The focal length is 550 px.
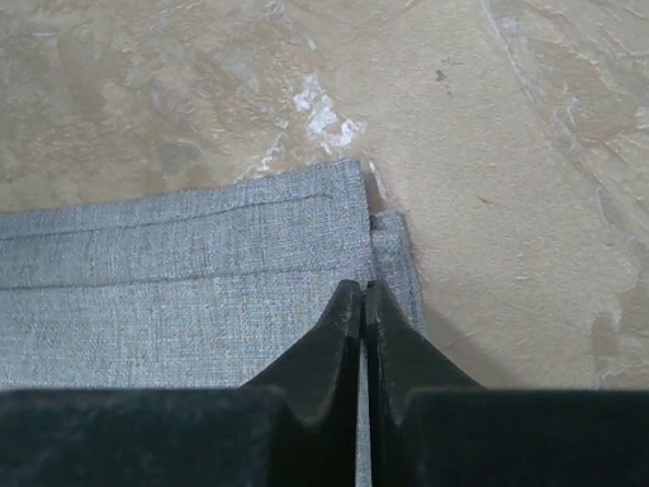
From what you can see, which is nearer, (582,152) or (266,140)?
(582,152)

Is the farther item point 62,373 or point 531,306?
point 62,373

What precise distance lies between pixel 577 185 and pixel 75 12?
7.68 inches

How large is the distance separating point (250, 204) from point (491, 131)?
0.264 feet

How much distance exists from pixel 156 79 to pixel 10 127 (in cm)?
6.3

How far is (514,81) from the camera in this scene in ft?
0.547

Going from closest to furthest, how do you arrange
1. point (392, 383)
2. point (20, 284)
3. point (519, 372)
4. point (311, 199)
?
point (392, 383)
point (519, 372)
point (311, 199)
point (20, 284)

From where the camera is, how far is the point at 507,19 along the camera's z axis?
0.170 metres

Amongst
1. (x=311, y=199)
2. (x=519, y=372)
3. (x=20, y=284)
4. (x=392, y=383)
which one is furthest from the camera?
(x=20, y=284)

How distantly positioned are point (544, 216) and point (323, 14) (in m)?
0.101

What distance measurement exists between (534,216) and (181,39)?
0.138 m

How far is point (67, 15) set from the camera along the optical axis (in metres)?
0.218

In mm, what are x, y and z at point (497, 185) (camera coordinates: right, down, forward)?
(53, -18, 164)

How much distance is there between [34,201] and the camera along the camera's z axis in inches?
8.32

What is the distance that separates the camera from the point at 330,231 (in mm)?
172

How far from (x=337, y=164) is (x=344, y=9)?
0.183 feet

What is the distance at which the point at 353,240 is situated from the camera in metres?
0.169

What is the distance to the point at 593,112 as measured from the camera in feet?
0.520

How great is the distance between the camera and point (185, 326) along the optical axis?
0.601 feet

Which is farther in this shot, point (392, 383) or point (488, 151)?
point (488, 151)

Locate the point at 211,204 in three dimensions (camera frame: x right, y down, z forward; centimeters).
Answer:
(-3.7, -1.3, 18.7)

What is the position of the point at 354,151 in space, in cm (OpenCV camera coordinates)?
(1.0, -3.0, 17.8)

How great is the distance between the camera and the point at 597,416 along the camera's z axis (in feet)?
0.105
